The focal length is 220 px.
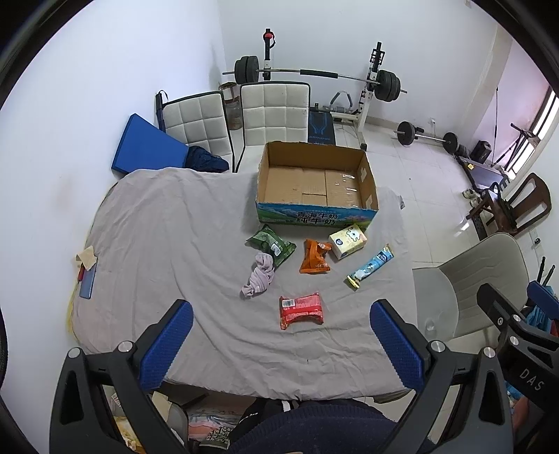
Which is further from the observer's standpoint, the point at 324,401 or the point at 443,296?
the point at 443,296

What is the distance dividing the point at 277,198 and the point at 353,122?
2044 mm

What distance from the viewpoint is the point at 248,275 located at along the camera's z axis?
566 mm

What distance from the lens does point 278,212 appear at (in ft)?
1.953

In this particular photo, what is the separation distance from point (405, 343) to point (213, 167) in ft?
4.091

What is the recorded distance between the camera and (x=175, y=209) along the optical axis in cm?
67.4

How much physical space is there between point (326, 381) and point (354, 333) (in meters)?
0.142

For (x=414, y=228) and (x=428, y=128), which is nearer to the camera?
(x=414, y=228)

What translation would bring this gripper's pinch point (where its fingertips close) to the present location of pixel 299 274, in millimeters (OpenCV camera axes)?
(49, 69, 439)

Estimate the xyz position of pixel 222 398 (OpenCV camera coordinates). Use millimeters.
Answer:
(-341, 934, 936)

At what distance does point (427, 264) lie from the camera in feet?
4.309

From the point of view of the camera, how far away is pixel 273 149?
692mm

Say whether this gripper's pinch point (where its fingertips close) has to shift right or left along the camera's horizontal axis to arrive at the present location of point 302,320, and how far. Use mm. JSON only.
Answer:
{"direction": "right", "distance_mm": 53}

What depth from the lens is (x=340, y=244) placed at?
565 millimetres

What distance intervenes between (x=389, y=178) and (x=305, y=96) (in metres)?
1.124

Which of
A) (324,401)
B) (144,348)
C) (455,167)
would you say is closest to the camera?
(144,348)

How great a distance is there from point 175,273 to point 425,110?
2.865 metres

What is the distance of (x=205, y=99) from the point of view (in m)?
0.960

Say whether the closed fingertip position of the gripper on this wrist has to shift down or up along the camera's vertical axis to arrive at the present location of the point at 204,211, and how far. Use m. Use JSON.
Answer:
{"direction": "up", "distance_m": 0.117}

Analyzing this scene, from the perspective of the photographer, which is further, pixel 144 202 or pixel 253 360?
pixel 144 202

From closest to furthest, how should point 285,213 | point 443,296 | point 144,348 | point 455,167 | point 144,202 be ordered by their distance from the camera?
point 144,348, point 285,213, point 144,202, point 443,296, point 455,167

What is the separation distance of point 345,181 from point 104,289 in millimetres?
918

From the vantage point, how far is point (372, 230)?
638mm

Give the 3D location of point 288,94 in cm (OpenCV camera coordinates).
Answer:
(3.5, -79.8, 102.1)

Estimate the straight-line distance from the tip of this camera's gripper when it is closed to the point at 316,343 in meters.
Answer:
0.423

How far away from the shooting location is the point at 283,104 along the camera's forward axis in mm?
1072

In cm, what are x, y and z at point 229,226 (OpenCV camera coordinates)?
(-15.9, -2.9, 64.2)
